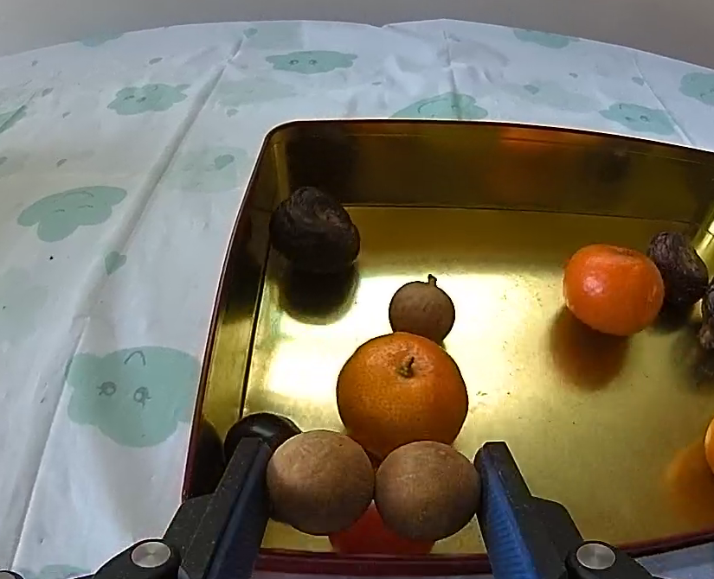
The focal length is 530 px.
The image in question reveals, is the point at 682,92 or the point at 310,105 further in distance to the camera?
the point at 682,92

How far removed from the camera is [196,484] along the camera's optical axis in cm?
12.1

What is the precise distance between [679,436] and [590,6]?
1.680ft

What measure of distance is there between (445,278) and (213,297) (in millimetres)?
100

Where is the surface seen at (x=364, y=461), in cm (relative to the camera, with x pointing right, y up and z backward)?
(0.2, -3.6, -10.9)

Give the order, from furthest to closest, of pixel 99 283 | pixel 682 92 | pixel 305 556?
pixel 682 92
pixel 99 283
pixel 305 556

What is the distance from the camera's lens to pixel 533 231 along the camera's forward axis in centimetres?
24.6

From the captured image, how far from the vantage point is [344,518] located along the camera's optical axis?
104 mm

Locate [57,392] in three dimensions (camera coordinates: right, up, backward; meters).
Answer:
(-0.121, -0.040, -0.188)

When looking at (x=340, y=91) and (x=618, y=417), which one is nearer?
(x=618, y=417)

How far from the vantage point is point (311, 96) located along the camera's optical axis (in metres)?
0.339

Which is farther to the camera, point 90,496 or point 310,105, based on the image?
point 310,105

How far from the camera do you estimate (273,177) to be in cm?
22.1

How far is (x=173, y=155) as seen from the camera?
0.296 m

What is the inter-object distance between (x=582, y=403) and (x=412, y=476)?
110mm

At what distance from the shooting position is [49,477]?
164mm

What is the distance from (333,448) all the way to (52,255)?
21.0 cm

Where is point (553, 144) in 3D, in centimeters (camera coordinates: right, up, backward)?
(8.9, 6.7, -22.6)

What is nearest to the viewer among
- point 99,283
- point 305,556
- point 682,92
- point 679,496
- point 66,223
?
point 305,556

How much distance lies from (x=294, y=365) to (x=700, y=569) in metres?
0.169

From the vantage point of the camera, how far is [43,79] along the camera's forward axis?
0.396 meters

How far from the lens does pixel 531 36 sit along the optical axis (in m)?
0.405

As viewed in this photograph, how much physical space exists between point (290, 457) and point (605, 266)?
0.468 feet
